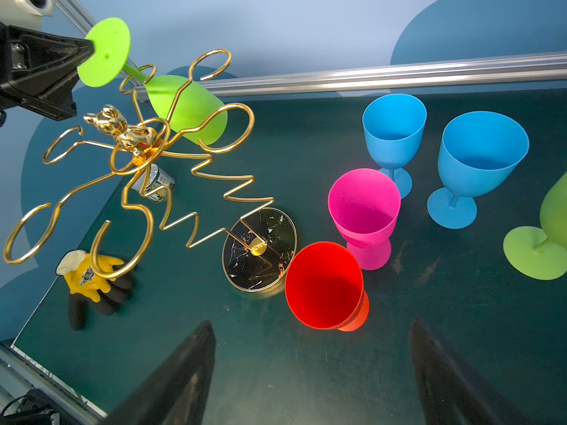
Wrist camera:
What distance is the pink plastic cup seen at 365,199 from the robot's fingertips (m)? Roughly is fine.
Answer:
0.26
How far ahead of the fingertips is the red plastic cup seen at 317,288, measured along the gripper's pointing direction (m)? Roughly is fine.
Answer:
0.16
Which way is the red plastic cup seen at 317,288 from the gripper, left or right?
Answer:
right
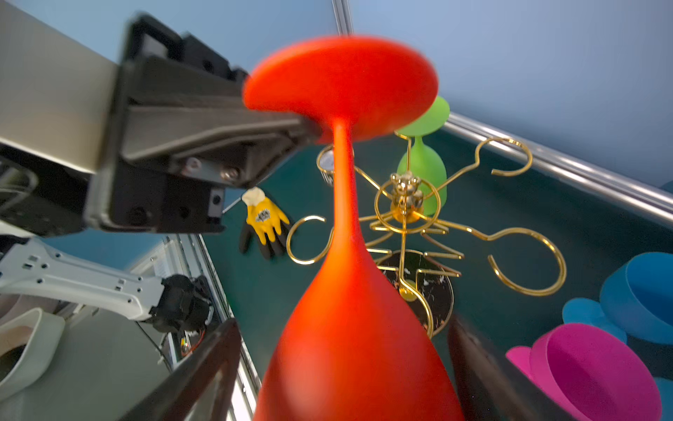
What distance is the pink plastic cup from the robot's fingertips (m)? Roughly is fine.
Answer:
0.37
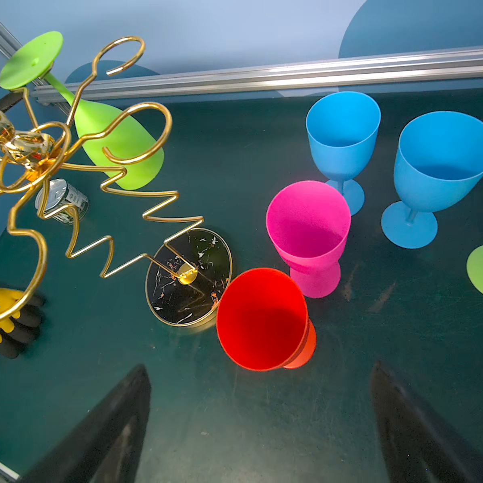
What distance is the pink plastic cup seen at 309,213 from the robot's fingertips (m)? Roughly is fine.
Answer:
0.24
